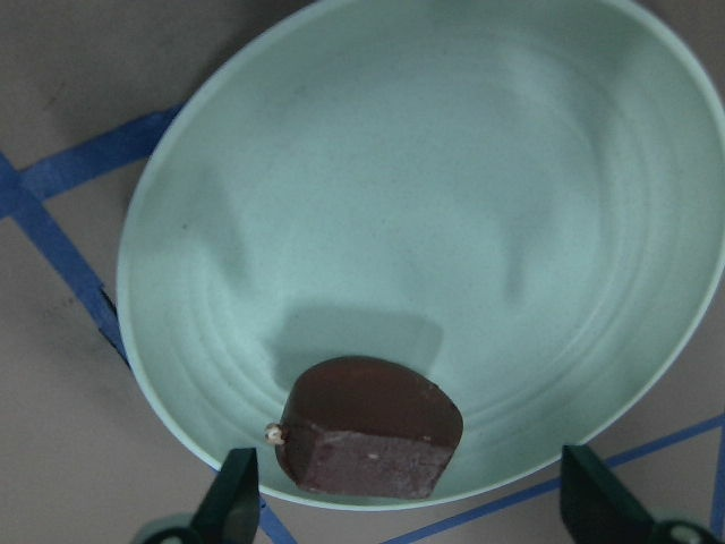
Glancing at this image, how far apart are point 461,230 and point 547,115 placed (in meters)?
0.046

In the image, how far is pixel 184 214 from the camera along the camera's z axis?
0.496 ft

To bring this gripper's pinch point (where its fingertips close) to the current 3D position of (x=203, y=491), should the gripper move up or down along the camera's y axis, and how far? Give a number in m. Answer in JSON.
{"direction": "down", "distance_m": 0.039}

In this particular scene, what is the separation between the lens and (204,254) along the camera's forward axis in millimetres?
165

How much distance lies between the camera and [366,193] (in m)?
0.168

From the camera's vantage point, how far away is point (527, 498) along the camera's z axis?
11.11 inches

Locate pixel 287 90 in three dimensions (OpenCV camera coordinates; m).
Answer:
(-0.022, -0.049, 0.141)

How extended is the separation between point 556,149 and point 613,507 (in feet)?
0.357

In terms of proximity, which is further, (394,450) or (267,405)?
(267,405)

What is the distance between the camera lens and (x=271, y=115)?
0.145m

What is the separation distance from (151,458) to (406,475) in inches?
4.30

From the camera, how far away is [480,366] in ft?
0.714

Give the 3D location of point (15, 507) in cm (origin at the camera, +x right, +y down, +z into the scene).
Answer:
(-14.6, 9.8, 21.5)

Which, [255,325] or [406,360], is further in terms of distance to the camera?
[406,360]

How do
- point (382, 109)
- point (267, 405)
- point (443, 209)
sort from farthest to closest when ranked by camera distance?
point (267, 405) > point (443, 209) > point (382, 109)

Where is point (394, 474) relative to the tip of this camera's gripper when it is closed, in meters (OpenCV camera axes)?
(-0.003, 0.010, 0.015)

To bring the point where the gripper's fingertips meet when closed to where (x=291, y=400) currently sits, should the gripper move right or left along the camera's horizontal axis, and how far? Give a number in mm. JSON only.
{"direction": "left", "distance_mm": 38}

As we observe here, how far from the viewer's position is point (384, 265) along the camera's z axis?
184mm

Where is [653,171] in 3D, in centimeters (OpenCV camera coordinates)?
(9.6, -3.4, 17.6)

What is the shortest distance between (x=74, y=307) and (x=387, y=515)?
0.595 ft

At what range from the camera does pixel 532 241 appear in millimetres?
190

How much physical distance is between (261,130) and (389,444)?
0.104 meters

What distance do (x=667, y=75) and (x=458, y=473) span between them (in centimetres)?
17.0

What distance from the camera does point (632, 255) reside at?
0.198m

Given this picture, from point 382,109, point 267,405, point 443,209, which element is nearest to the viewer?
point 382,109

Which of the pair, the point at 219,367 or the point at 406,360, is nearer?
the point at 219,367

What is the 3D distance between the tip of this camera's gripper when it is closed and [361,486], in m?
0.026
